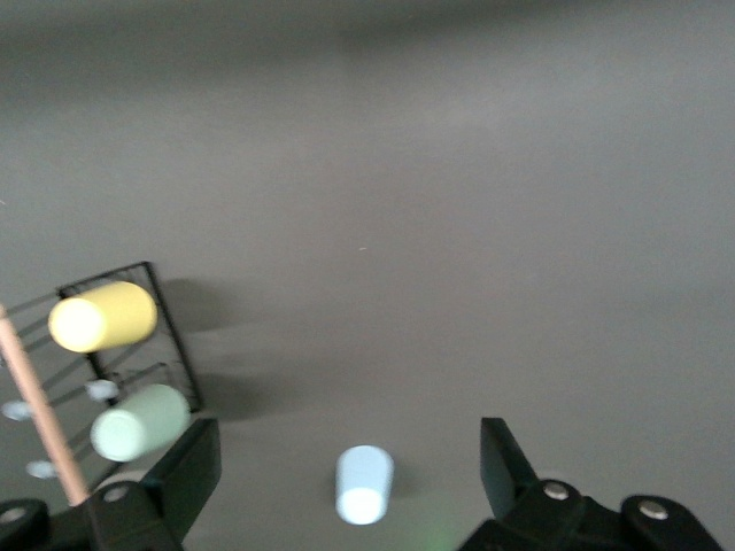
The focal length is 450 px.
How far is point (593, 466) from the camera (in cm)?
65.2
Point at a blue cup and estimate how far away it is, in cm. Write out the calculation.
Pixel: (364, 486)
Endpoints: (365, 445), (365, 525)
Apparent size = 525 - 445 = 80 px
Actual size ≈ 10.4 cm
Depth = focal length * actual size / apparent size = 450 * 10.4 / 80 = 58.5 cm
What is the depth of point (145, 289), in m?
0.603
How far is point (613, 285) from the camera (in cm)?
58.7
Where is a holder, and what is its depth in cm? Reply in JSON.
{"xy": [162, 303], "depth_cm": 60.7}
